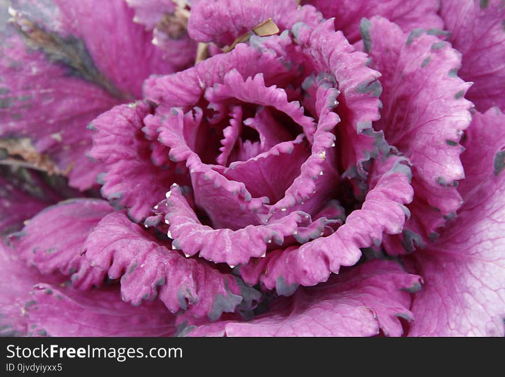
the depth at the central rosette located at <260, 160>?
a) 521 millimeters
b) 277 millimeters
b
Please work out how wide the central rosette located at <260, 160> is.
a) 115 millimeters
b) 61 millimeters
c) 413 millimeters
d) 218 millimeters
a
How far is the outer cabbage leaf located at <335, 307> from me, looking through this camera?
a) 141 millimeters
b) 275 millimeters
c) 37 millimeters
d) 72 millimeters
b
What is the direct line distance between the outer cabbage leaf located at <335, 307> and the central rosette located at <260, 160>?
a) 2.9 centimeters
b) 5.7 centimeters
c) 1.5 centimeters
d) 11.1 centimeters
b
